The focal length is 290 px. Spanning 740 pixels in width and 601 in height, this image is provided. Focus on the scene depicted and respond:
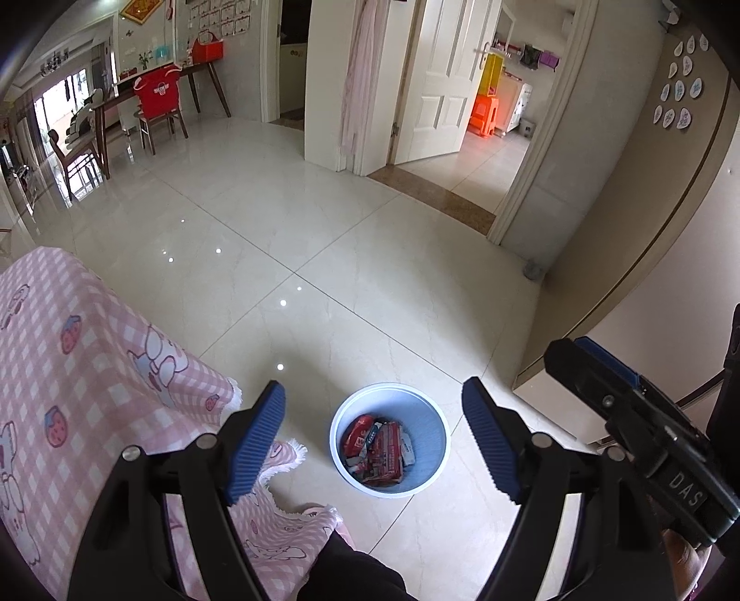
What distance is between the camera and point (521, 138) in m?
2.909

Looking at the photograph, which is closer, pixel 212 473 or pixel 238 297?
pixel 212 473

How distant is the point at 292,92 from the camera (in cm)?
203.4

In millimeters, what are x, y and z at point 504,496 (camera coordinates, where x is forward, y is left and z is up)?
(665, -404, -573)

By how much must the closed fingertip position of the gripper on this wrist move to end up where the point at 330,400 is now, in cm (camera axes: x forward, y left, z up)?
(66.8, 12.3, -23.0)

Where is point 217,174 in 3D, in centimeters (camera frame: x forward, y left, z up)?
(145.5, 97.4, 85.1)

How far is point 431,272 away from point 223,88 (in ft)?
9.320

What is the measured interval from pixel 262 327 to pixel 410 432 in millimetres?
574

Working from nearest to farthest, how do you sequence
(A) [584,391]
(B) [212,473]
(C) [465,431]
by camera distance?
(B) [212,473], (A) [584,391], (C) [465,431]

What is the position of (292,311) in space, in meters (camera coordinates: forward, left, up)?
(0.956, 0.277, -0.007)

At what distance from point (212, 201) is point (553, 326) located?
1.664 metres

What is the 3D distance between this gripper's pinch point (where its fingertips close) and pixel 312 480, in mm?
695

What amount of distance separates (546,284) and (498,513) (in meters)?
0.998

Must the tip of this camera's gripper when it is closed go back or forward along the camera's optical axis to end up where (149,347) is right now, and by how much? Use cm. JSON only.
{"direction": "forward", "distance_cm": 6.9}

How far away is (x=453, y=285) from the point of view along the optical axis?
3.679 feet

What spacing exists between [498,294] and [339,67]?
1337 mm

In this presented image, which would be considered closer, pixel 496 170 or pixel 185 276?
pixel 185 276

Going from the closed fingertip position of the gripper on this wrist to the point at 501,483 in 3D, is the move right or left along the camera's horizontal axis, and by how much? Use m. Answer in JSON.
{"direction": "right", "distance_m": 0.041}

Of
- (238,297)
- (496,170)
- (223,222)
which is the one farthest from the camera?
(496,170)

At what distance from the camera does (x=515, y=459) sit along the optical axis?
69 millimetres

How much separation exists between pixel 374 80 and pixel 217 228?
104.4 centimetres

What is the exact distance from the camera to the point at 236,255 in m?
1.072

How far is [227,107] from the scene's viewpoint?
82.02 inches

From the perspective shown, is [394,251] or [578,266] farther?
[394,251]

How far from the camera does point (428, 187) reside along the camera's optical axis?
1.564m

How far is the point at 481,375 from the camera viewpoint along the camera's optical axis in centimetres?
90.2

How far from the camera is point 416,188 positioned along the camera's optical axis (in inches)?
60.60
